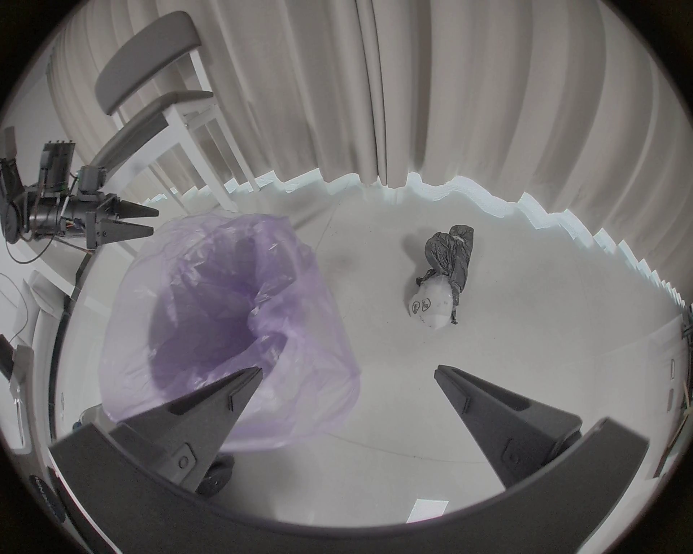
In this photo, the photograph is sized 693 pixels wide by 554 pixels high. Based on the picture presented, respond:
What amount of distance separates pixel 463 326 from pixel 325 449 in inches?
13.70

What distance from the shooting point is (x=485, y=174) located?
0.449 meters

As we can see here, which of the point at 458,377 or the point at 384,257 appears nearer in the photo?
the point at 458,377

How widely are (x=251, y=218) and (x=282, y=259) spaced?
0.272 feet

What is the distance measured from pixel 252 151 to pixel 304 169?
0.252m

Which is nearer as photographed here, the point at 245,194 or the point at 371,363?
the point at 371,363

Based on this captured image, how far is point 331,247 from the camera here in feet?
1.599

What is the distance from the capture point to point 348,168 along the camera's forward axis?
23.75 inches

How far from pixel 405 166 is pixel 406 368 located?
0.516 meters

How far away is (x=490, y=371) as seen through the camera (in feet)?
0.905

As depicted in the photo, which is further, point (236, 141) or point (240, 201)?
point (240, 201)

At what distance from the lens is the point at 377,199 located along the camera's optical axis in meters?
0.563

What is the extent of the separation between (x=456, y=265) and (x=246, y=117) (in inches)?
33.49

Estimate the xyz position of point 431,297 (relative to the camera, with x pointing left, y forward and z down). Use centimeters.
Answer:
(-14.7, 30.0, 3.4)

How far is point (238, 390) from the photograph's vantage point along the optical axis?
6.7cm

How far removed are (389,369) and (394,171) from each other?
51.1 centimetres

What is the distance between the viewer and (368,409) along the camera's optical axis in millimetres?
285

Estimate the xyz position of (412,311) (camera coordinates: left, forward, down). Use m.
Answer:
(-0.127, 0.340, 0.063)

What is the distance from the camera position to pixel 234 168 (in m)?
0.660

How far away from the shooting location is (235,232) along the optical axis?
0.674 feet

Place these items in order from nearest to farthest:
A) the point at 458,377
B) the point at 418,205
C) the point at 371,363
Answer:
the point at 458,377
the point at 371,363
the point at 418,205

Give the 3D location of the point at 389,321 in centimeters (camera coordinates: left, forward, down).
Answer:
(-8.9, 36.5, 8.8)

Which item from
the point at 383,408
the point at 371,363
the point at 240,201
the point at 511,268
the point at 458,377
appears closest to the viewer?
the point at 458,377
